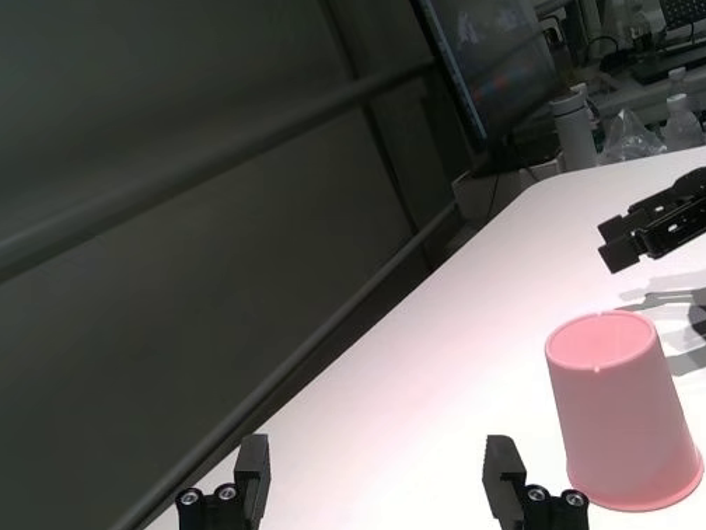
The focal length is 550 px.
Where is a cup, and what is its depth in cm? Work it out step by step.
Location: (635, 460)
Endpoints: (584, 315), (649, 510)
Size in the image = √((649 - 584)² + (510 - 315)²) = 206 px
Physical size ≈ 9.9 cm
Depth = focal length × physical size / size in the image = 550 × 9.9 / 206 = 26.4 cm
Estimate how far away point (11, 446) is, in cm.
74.4
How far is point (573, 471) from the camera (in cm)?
29.0
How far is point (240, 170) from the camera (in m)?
1.11
